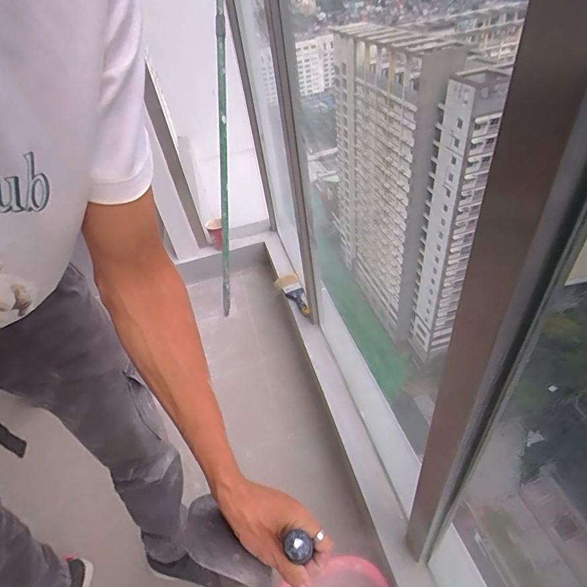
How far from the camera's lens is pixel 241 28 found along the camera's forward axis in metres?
1.23

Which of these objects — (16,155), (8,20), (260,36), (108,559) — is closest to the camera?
(8,20)

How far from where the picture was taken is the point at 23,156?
0.21m

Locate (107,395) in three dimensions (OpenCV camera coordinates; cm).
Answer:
(-28.1, 15.4, 55.6)

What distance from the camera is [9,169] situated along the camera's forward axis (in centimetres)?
21.0

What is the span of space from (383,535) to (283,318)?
83.1 cm

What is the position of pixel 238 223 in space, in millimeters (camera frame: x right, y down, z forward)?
(-282, -357, 1885)

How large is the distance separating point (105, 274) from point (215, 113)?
1168 mm

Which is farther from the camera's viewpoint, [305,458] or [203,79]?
[203,79]

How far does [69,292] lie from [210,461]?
29.9 centimetres

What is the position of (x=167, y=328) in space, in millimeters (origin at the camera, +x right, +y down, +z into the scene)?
(-124, 34, 361)

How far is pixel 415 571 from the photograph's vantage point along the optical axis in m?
0.73

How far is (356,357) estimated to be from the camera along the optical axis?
1128 mm

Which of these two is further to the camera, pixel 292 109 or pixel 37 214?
pixel 292 109

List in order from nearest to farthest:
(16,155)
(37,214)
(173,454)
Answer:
(16,155)
(37,214)
(173,454)

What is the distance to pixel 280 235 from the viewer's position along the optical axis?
168.2 cm

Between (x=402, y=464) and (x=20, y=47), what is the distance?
3.249ft

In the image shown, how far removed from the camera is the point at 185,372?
36.9 centimetres

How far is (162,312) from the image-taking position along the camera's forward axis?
1.170 ft

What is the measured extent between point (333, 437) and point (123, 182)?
971 millimetres

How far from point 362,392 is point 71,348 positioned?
76.3 cm

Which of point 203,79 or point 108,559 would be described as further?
point 203,79

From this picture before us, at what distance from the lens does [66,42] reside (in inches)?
7.75
